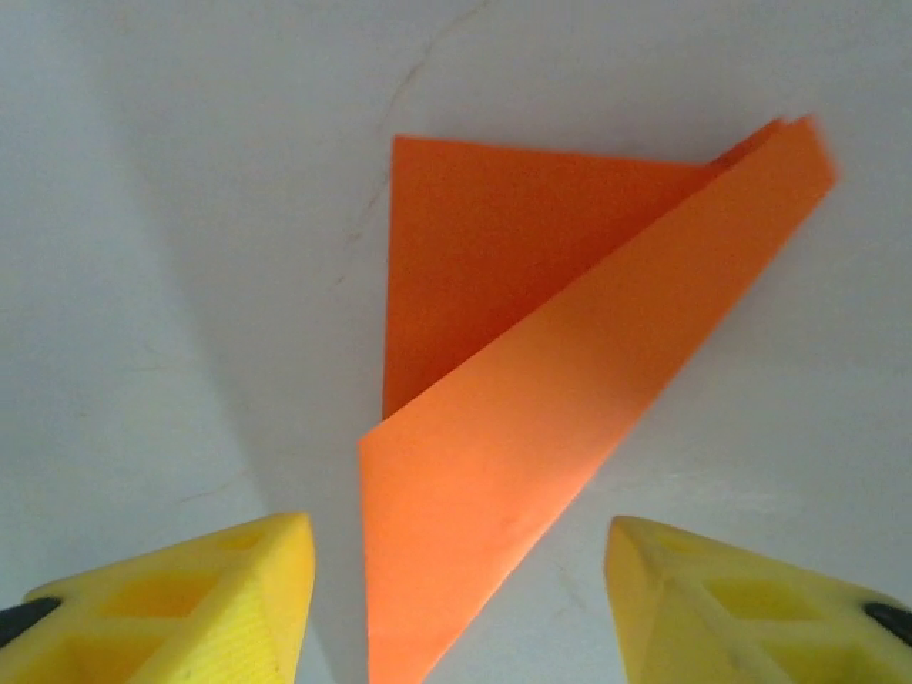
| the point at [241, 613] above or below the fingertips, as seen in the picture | below |
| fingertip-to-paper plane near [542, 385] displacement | 0.016m to the right / 0.013m up / 0.029m forward |
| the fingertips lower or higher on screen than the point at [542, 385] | lower |
